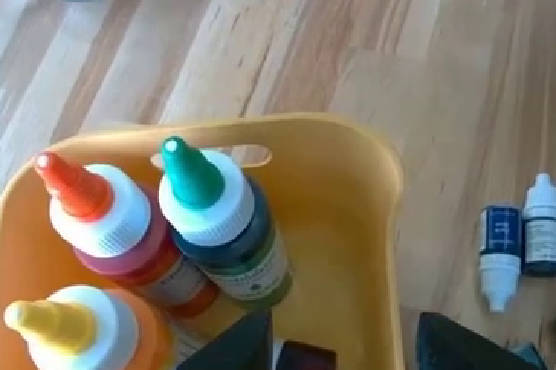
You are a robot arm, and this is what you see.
Longest side of the dark white-capped vial @ column 500, row 220 — how long in cm? Answer in JSON.
Answer:
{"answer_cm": 4.9}
What's the minimum gripper opening that fits around the dark white-capped vial @ column 500, row 220 in cm? Answer in JSON.
Answer:
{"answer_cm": 1.8}
So how far away from us is the orange tray in this picture in cm? Answer in JSON.
Answer:
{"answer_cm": 20.5}
Estimate the camera's range to the dark white-capped vial @ column 500, row 220. (in cm) Answer in JSON.
Answer:
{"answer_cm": 22.4}
